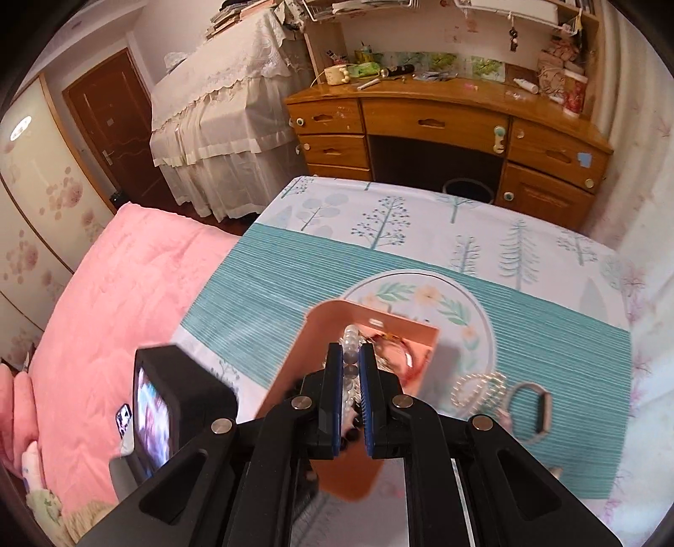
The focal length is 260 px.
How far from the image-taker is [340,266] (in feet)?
1.246

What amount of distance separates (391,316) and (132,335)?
79.3 centimetres

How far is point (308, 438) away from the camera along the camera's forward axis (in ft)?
0.228

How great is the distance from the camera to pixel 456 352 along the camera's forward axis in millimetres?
277

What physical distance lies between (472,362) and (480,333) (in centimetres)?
4.1

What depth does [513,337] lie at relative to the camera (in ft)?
0.886

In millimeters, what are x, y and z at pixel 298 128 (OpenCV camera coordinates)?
(-230, -761, 1080)

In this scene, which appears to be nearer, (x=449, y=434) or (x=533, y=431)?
(x=449, y=434)

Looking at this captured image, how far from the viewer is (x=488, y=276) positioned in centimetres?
32.7

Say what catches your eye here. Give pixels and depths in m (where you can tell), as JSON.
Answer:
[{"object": "wooden desk", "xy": [442, 122], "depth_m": 0.734}, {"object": "pearls", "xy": [349, 341]}, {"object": "pink quilt", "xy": [118, 294]}, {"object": "box", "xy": [294, 378], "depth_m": 0.261}]

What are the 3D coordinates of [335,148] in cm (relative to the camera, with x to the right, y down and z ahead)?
(-5.2, -63.5, 108.9)

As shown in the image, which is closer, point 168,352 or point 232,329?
point 168,352

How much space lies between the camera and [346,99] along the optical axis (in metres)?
0.850

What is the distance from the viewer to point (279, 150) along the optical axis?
124.6 cm

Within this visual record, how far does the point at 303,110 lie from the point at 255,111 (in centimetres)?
28.0

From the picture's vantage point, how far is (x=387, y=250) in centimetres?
38.6

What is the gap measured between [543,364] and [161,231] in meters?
1.273

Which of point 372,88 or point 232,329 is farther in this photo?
point 372,88
